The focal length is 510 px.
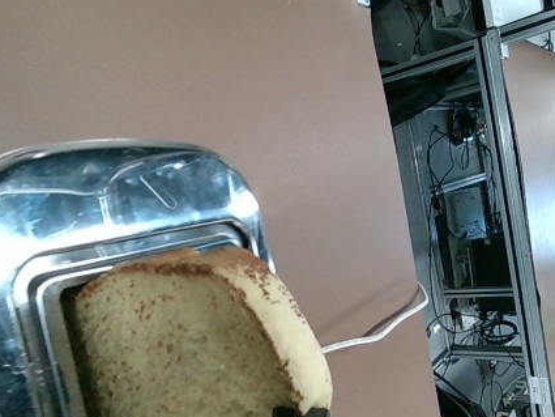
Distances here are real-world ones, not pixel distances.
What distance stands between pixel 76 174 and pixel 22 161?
0.02 meters

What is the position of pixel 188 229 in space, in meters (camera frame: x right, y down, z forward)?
(-0.041, 0.010, 0.243)

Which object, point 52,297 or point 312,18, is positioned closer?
point 52,297

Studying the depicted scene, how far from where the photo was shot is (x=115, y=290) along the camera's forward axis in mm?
191

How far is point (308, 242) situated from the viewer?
0.58m

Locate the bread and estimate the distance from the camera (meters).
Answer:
[180,373], 0.175 meters

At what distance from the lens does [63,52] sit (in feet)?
1.33

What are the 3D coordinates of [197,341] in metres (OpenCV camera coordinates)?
(-0.026, 0.045, 0.169)

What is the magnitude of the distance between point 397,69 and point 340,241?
3.235 feet

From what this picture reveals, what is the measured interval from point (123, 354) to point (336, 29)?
0.59 m

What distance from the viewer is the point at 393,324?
0.66 metres

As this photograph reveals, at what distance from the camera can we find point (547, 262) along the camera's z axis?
4.354 ft

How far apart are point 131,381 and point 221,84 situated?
1.245 feet

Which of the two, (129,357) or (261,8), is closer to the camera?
(129,357)

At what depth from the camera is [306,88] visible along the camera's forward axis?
620mm

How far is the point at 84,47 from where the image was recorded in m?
0.42

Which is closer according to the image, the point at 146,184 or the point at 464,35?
the point at 146,184

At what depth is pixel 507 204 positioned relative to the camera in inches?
49.38
